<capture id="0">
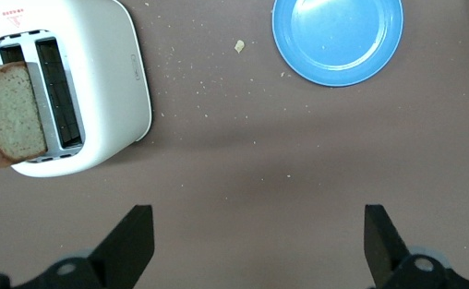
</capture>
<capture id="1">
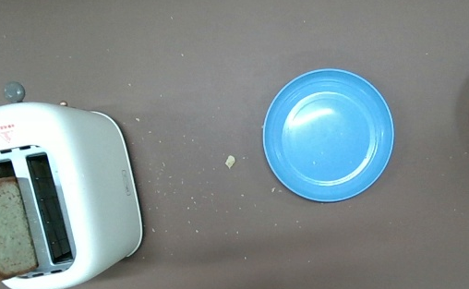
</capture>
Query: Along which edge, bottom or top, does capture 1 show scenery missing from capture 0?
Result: Top
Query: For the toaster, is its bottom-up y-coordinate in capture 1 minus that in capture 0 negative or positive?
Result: Negative
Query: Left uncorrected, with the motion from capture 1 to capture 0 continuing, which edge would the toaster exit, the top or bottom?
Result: Top
